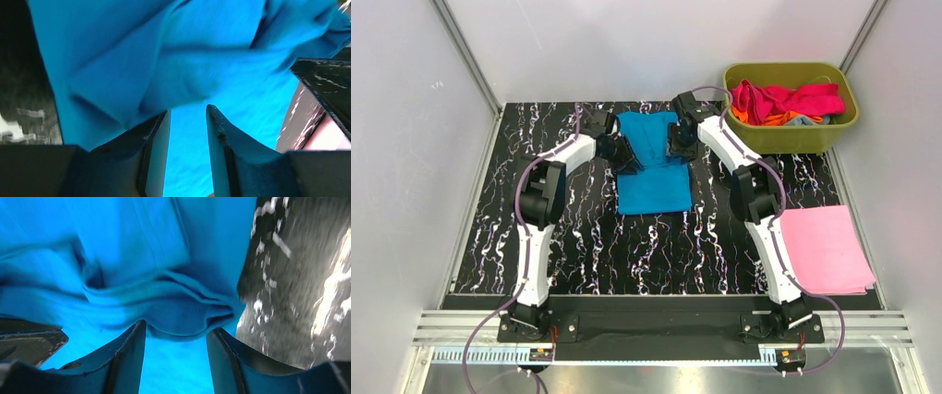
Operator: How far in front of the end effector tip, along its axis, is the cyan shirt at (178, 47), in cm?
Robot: around 1cm
